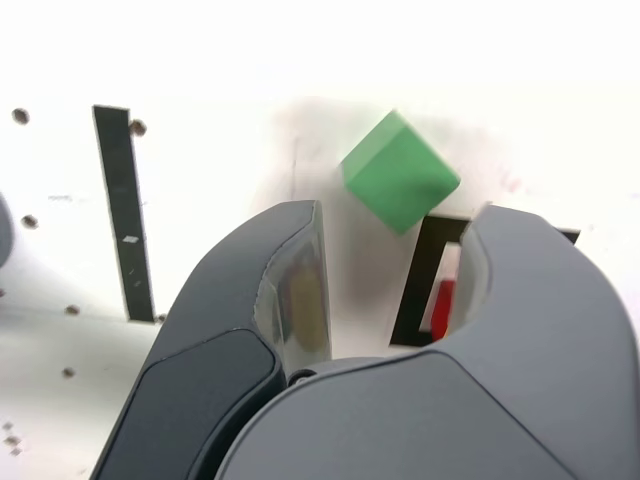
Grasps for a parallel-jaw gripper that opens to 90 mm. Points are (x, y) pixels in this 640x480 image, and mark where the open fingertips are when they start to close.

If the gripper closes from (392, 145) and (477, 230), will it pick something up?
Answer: No

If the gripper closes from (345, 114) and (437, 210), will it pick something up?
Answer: Yes

